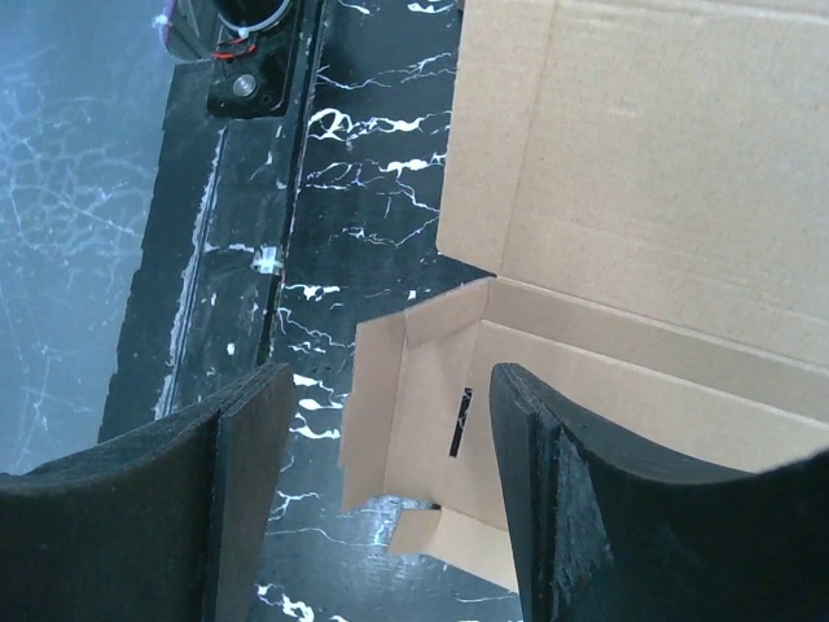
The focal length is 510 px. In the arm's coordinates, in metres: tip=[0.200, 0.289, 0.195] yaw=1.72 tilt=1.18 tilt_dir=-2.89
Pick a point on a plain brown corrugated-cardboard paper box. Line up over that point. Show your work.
Plain brown corrugated-cardboard paper box: at (637, 184)
Going straight down, the gripper lands at: (460, 422)
Offset right in the image ≈ 0.080 m
Offset up in the image ≈ 0.062 m
Image right, in the arm's axes = (cos(yaw), sin(yaw)) = (cos(1.72), sin(1.72)) = (-0.149, 0.989)
Image up, in the arm's axes = (-sin(yaw), cos(yaw)) = (-0.989, -0.149)
Move = offset right × image right + offset up × image up = 0.080 × (-0.149, 0.989) + 0.062 × (-0.989, -0.149) = (-0.073, 0.070) m
Target = tip + move = (0.200, 0.289) + (-0.073, 0.070) = (0.127, 0.359) m
Distance to move = √((-0.073)² + 0.070²) = 0.101 m
Lined up before moving (within 0.02 m)? 0.101 ≥ 0.02, so no
